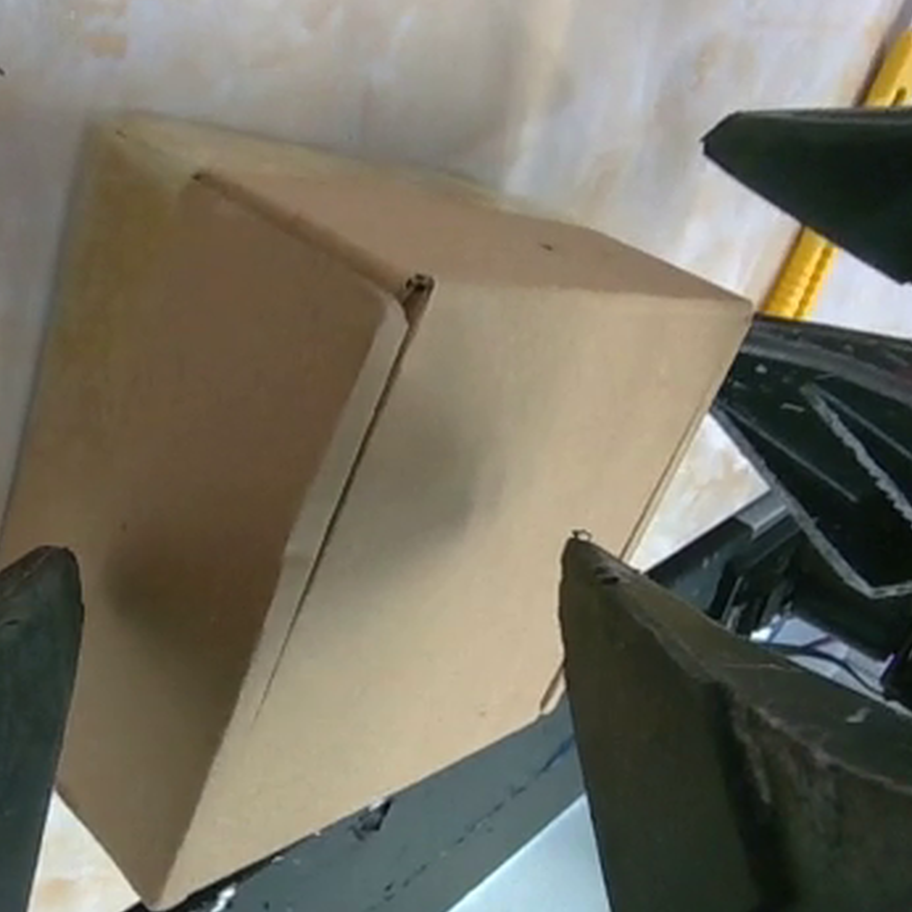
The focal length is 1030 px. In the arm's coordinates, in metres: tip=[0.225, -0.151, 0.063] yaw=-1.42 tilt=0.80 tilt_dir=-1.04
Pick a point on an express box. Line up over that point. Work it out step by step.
Express box: pixel (346, 517)
Going straight down, the gripper lands at: (315, 571)
Offset right in the image ≈ -0.003 m
Offset up in the image ≈ 0.018 m
Image right, in the arm's axes = (cos(yaw), sin(yaw)) = (cos(-1.42), sin(-1.42)) = (0.150, -0.989)
Image up, in the arm's axes = (-sin(yaw), cos(yaw)) = (0.989, 0.150)
Move = offset right × image right + offset up × image up = -0.003 × (0.150, -0.989) + 0.018 × (0.989, 0.150) = (0.017, 0.006) m
Target = tip + move = (0.225, -0.151) + (0.017, 0.006) = (0.242, -0.145) m
Distance to move = √(0.017² + 0.006²) = 0.018 m
Lined up to begin with (within 0.02 m)? 0.018 < 0.02, so yes
